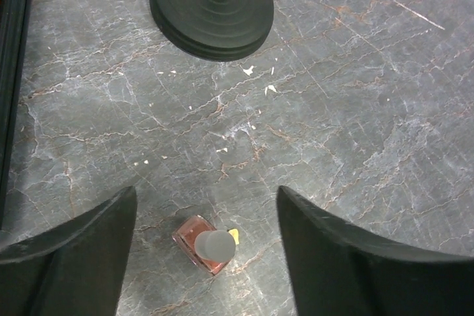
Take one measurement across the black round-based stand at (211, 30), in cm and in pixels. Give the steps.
Actual span: about 9.3 cm
Edge pixels: (160, 30), (269, 30)
Span in the image = 269 - 160 = 109 px
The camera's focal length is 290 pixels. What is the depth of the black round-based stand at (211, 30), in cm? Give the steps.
Depth = focal length * actual span / span in the image = 290 * 9.3 / 109 = 24.7 cm
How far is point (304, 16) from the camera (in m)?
0.28
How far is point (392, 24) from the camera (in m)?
0.30
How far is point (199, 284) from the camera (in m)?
0.19
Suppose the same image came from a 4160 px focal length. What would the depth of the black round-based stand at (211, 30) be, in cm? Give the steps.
Depth = focal length * actual span / span in the image = 4160 * 9.3 / 109 = 354.9 cm
